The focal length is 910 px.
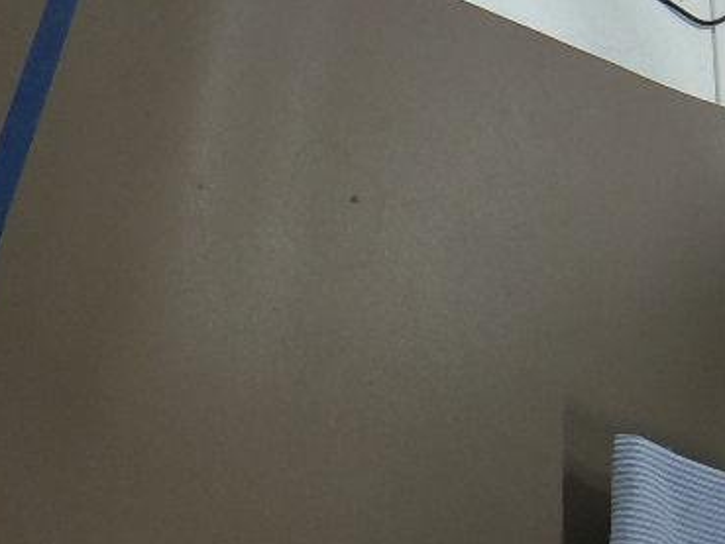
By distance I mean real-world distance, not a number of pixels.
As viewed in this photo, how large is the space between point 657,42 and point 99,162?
1.468 ft

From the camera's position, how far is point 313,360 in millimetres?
313

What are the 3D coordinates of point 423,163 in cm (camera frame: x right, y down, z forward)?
(2.4, -4.3, 36.5)

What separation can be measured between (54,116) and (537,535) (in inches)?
8.74

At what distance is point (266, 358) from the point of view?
0.306 meters

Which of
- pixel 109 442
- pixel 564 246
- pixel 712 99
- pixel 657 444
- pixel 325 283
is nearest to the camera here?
pixel 109 442

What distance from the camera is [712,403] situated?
384mm

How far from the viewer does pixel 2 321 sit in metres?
0.274

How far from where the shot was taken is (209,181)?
12.65 inches

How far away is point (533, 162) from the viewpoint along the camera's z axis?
0.391 meters

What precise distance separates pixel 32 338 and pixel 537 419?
7.20 inches

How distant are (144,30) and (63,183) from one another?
0.071 m

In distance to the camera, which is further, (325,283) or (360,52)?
(360,52)

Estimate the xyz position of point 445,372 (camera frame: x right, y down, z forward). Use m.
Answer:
(0.030, 0.037, 0.334)

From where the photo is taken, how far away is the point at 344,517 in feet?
0.977

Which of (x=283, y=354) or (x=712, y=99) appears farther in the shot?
(x=712, y=99)

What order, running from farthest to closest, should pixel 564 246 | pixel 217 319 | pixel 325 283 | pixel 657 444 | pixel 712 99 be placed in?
pixel 712 99 > pixel 564 246 > pixel 657 444 > pixel 325 283 > pixel 217 319

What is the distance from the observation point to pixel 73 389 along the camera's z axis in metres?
0.276

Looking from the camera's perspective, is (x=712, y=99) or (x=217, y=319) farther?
(x=712, y=99)

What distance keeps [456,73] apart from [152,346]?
182mm

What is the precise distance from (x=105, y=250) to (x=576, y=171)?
0.207 m

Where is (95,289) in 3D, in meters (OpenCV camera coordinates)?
(-0.086, 0.006, 0.290)

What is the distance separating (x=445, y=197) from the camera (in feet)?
1.193
